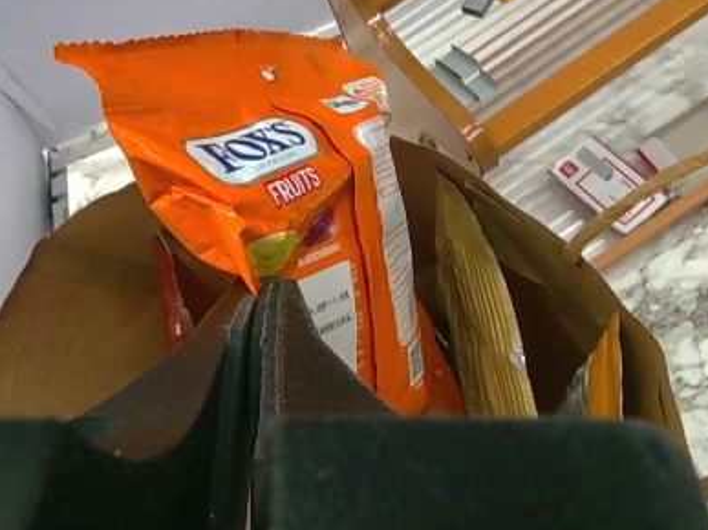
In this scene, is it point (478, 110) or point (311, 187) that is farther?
point (478, 110)

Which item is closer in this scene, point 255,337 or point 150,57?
point 255,337

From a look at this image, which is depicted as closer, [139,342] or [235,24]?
[139,342]

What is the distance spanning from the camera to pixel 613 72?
0.361 meters

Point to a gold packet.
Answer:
[482,306]

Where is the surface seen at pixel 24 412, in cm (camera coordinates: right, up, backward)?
(-14.9, -6.7, -31.9)

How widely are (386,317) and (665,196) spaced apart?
0.361m

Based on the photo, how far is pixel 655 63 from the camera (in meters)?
0.534

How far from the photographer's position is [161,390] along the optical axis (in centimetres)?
8.7

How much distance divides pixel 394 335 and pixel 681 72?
448mm

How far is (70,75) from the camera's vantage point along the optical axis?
617 millimetres

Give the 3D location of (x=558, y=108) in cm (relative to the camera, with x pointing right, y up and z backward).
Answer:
(10.1, 7.8, -35.9)

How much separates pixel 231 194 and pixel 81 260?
0.674 ft

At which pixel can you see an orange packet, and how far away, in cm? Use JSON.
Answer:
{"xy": [271, 159], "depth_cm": 14.4}

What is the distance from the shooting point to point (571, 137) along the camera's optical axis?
51.7 cm

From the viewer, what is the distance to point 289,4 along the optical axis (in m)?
0.612

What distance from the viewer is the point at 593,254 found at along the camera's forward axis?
1.547 feet

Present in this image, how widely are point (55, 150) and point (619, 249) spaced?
0.514 m

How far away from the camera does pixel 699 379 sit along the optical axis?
0.445 m
